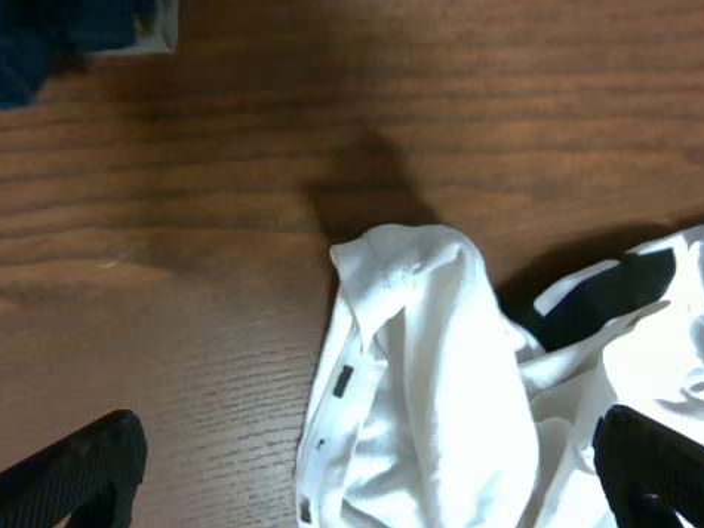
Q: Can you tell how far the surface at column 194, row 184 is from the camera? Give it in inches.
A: approximately 8.0 in
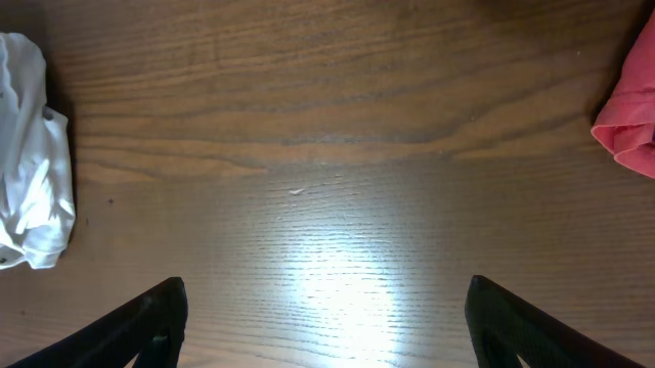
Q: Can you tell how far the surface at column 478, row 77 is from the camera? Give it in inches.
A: approximately 8.5 in
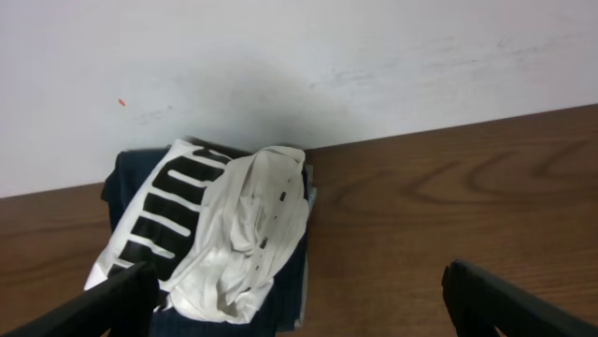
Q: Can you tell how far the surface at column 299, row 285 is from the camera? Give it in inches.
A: approximately 15.1 in
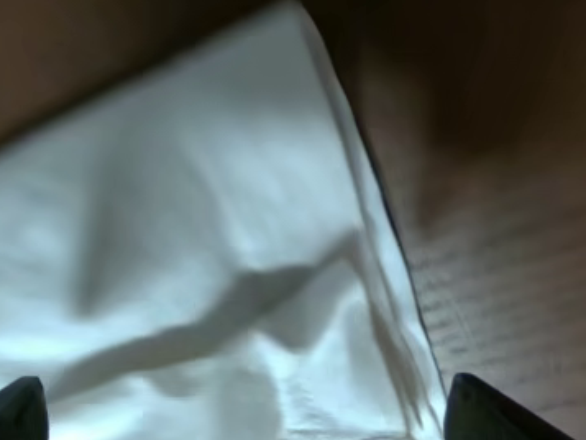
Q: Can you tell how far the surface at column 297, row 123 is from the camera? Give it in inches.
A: approximately 4.3 in
